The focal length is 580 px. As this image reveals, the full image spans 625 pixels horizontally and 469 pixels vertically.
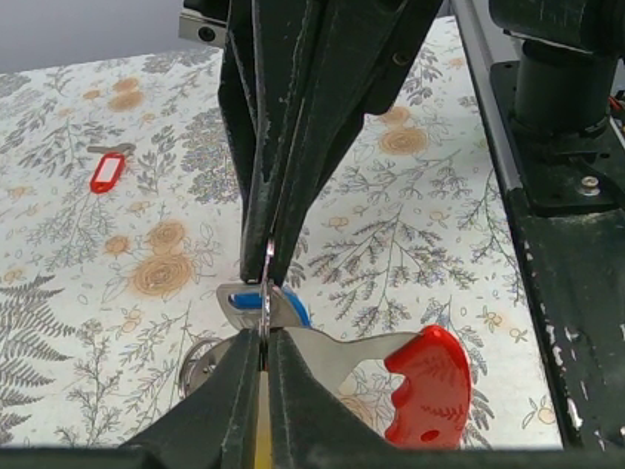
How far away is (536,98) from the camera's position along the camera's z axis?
0.417 m

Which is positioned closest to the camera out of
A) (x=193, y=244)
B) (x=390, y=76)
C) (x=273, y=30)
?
(x=273, y=30)

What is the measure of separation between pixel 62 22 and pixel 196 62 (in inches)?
8.68

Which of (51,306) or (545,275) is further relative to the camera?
(51,306)

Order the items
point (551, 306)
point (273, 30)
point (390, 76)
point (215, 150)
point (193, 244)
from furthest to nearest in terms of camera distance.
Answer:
point (215, 150) > point (193, 244) > point (551, 306) > point (390, 76) > point (273, 30)

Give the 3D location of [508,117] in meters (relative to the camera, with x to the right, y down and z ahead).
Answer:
(0.150, -0.089, 0.456)

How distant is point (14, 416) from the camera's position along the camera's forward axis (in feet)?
1.052

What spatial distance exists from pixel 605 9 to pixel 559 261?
147mm

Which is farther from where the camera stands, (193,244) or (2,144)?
(2,144)

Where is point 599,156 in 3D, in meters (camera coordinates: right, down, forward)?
(0.195, -0.053, 0.407)

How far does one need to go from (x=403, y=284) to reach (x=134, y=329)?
17.3 cm

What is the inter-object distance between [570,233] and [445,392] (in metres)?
0.228

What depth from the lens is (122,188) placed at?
48.1 centimetres

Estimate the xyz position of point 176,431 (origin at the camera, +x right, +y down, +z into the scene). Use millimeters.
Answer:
(-20, 28, 80)

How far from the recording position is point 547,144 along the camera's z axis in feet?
1.381

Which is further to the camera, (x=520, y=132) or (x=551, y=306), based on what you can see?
(x=520, y=132)

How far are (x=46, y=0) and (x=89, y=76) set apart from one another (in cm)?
13.7

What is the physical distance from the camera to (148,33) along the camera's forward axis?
72.8 centimetres

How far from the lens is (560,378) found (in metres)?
0.296

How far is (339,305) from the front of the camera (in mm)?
353

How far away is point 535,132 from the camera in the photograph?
1.416 feet

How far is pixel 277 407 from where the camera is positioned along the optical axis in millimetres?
92

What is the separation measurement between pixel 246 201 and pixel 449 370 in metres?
0.080
